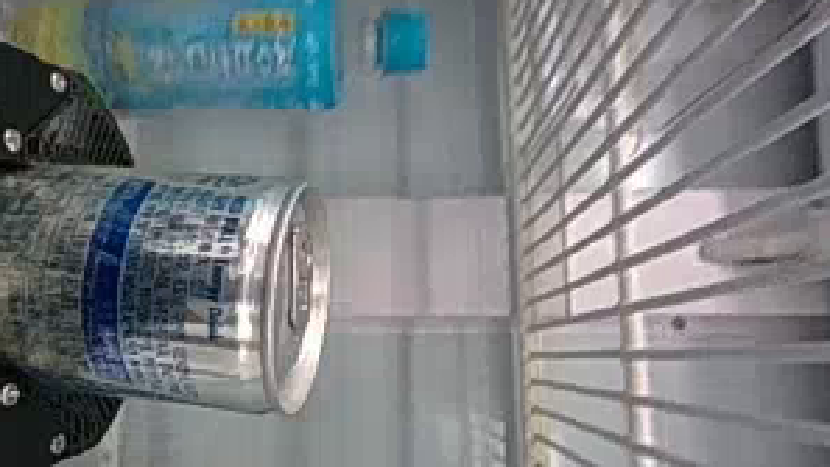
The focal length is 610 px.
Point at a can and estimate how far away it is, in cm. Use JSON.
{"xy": [99, 275], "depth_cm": 12.2}
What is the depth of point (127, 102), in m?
0.31
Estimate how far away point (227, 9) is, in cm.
28.9
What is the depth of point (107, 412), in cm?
16.5
